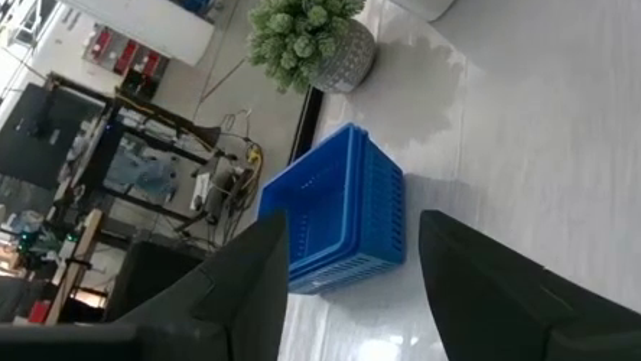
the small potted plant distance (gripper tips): 40.3 cm.
